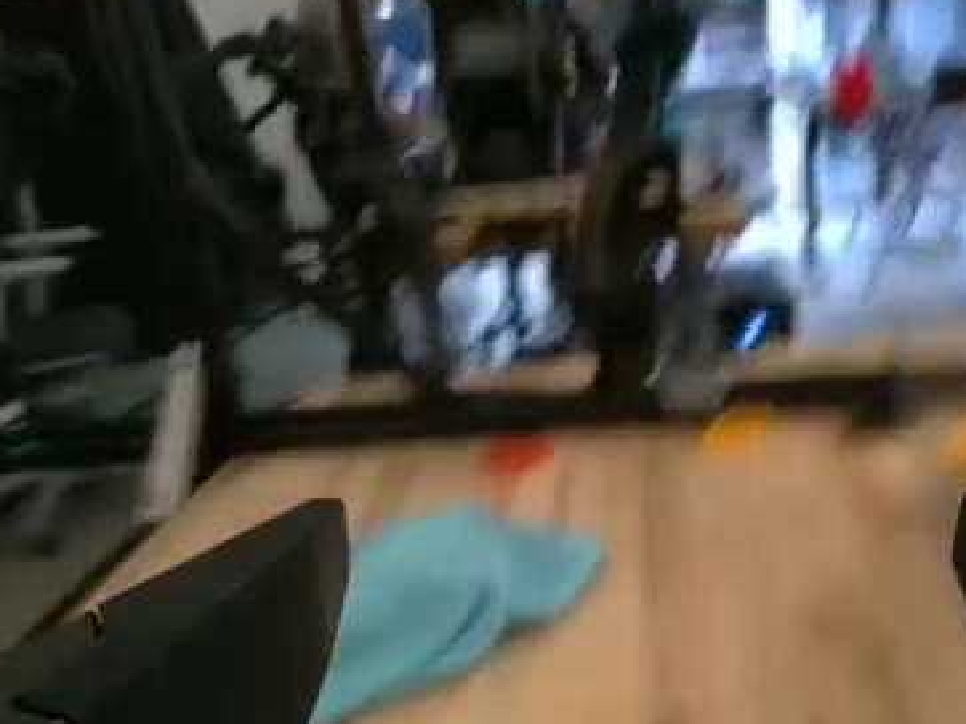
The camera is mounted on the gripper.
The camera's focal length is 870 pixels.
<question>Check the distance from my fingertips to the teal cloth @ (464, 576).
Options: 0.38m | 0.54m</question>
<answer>0.38m</answer>
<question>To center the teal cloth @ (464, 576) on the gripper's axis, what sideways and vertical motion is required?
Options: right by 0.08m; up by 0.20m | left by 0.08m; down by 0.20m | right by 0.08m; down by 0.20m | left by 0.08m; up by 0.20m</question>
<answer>left by 0.08m; down by 0.20m</answer>
